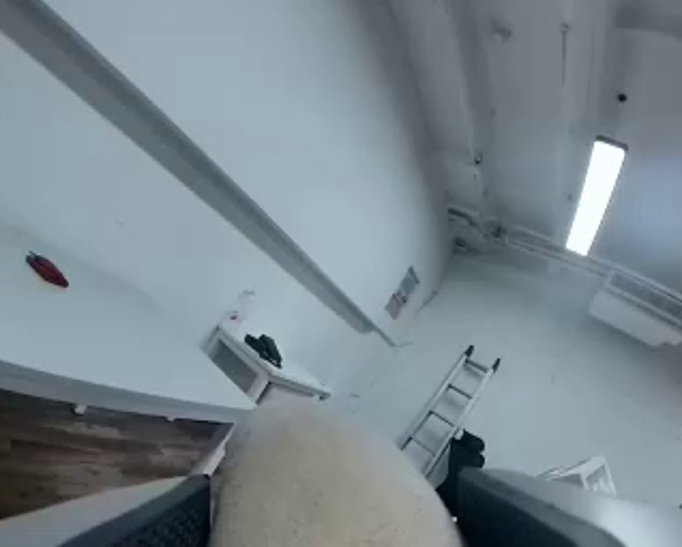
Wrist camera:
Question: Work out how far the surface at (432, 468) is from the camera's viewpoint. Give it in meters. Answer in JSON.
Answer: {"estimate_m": 2.89}

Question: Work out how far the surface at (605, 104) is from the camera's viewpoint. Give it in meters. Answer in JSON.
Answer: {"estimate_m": 1.75}

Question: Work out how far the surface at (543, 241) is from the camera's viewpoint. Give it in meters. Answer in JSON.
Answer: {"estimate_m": 3.09}

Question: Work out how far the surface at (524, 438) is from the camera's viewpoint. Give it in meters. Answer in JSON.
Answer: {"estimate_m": 2.86}

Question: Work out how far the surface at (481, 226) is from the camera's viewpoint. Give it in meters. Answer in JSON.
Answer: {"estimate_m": 3.39}

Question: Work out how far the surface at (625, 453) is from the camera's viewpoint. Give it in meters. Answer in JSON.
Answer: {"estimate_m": 2.39}

